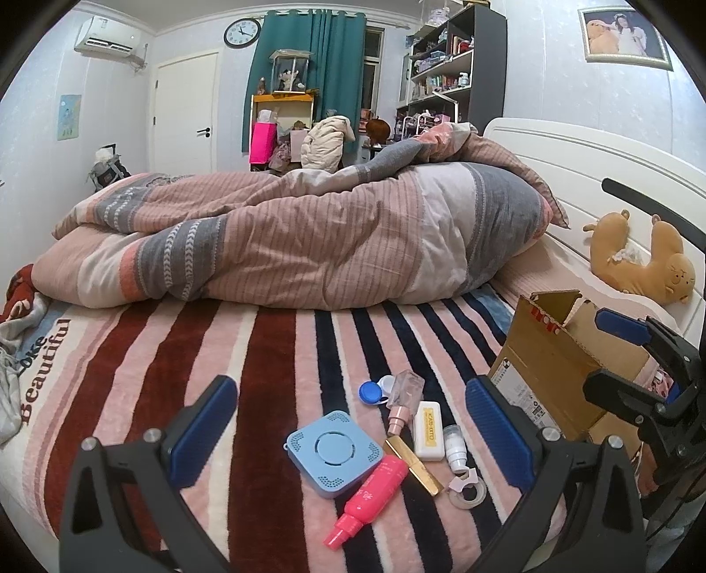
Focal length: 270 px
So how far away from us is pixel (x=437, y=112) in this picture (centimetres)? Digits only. 177.5
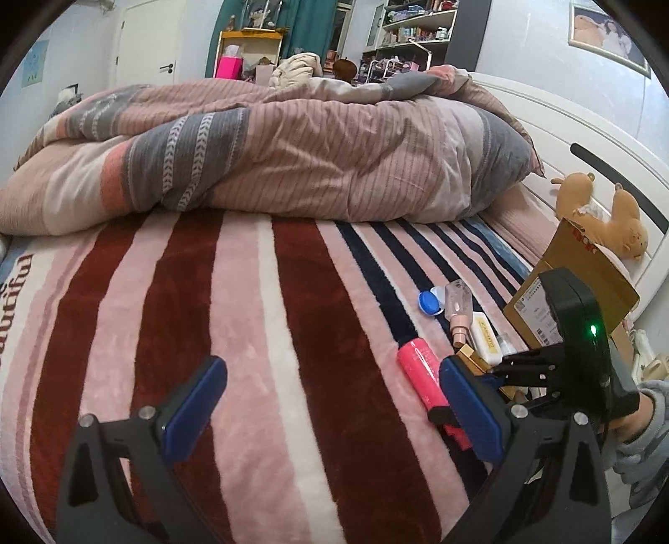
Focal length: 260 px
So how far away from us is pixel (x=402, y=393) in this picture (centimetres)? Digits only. 21.3
